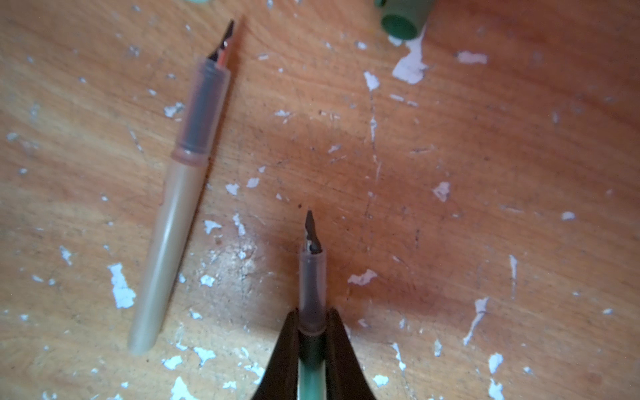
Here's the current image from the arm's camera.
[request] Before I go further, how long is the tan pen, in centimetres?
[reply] 11.6 cm.
